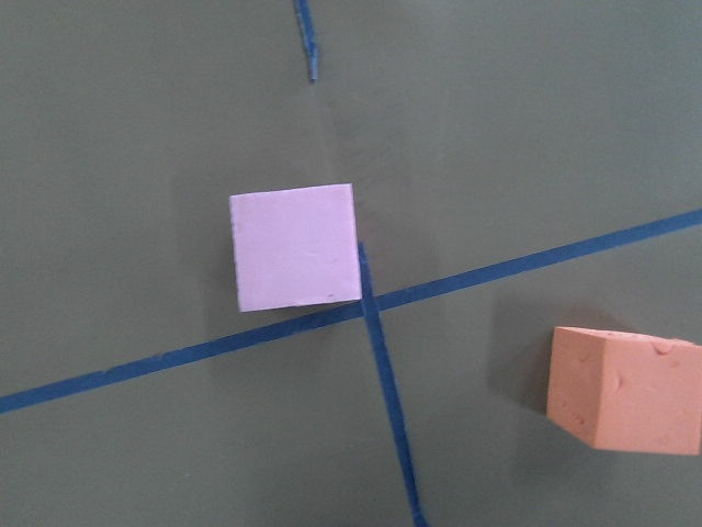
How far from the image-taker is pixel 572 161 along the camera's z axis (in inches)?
13.15

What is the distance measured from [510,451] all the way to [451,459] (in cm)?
3.9

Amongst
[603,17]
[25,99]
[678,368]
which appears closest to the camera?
[678,368]

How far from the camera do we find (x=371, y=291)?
12.74 inches

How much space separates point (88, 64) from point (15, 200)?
9.3 centimetres

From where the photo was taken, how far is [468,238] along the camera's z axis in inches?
12.93

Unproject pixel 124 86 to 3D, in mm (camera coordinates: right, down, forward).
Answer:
(-138, -109, 309)

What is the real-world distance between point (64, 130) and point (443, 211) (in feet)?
0.781

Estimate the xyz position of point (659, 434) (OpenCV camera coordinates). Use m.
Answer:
(0.167, 0.091, 0.274)

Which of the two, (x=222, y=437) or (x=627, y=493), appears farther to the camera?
(x=627, y=493)

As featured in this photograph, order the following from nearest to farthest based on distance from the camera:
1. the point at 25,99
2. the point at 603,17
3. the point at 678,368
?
the point at 678,368 < the point at 25,99 < the point at 603,17

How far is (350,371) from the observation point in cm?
32.2

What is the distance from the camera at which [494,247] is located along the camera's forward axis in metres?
0.330

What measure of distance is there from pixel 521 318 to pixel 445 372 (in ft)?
0.199

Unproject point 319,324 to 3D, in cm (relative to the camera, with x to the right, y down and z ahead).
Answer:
(-2.0, 3.7, 32.0)

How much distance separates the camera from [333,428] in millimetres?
321

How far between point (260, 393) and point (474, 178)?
0.193m

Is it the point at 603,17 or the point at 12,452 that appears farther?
the point at 603,17

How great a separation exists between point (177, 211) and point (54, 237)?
74 millimetres

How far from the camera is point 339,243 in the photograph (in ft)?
0.863

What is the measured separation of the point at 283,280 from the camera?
0.856 ft

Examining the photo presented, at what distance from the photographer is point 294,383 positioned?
1.048 feet
